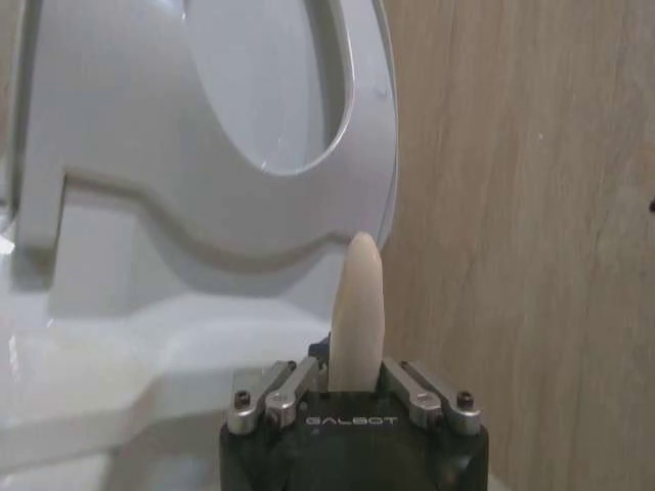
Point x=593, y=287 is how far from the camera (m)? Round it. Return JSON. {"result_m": 0.48}
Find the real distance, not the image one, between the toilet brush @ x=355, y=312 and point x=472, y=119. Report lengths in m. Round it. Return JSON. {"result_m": 0.61}
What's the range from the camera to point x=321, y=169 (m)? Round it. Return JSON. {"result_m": 0.37}
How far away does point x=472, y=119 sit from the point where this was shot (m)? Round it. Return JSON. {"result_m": 0.66}
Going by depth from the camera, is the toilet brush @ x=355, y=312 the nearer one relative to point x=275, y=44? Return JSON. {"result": true}
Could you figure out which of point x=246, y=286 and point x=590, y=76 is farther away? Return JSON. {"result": "point x=590, y=76"}
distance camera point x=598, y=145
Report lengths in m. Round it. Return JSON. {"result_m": 0.50}
